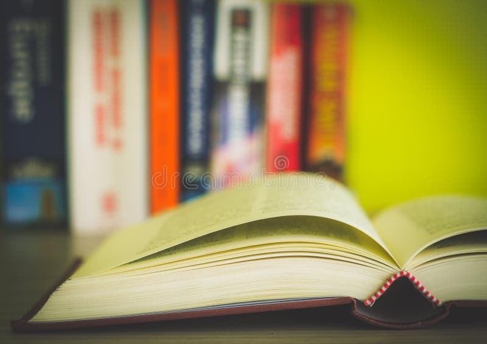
I'm curious how wide the colorful hardback book @ 327,88 is. Answer in m. Digits only.
=> 0.032
How far off is the colorful hardback book @ 327,88 from whoever took this picture? Answer in m. Digits only.
=> 0.458
